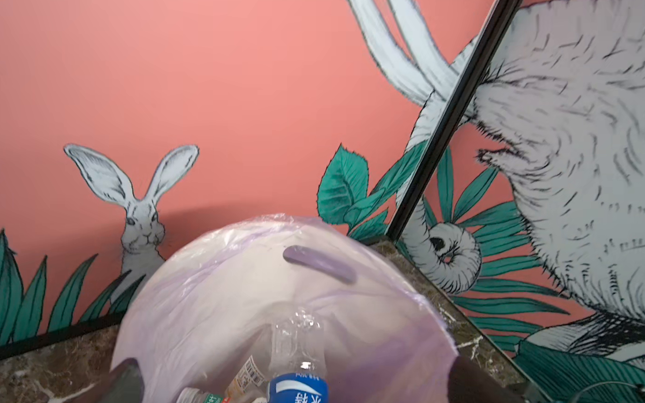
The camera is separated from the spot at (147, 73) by 36.4 centimeters.
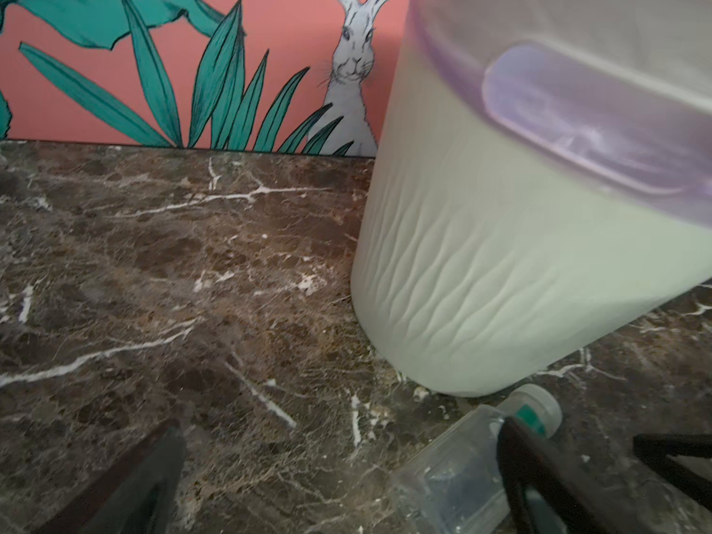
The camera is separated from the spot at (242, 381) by 28.9 centimeters.
